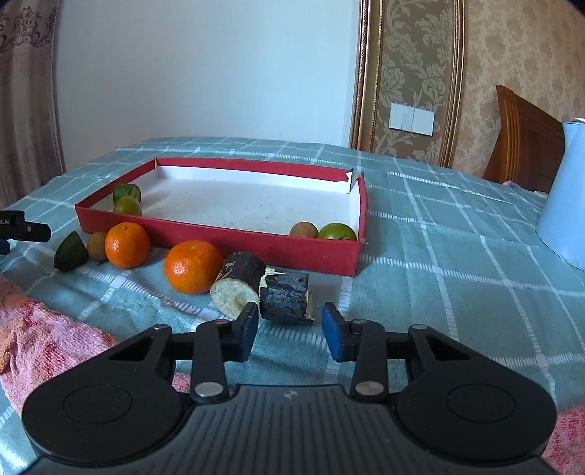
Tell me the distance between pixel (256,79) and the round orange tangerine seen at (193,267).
approx. 85.2 cm
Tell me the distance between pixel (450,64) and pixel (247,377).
approx. 107.9 cm
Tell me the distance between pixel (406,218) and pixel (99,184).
approx. 49.7 cm
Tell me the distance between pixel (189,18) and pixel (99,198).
approx. 83.6 cm
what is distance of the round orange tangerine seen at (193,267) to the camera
approx. 18.1 cm
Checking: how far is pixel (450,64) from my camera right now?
approx. 69.1 cm
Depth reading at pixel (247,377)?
approx. 14.1 cm
